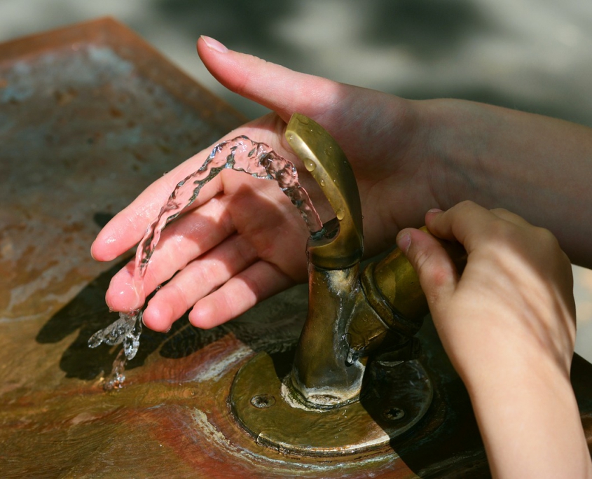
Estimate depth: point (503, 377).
0.456 meters.

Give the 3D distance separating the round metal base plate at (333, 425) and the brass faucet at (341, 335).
0.045 meters.

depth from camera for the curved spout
0.523 meters.

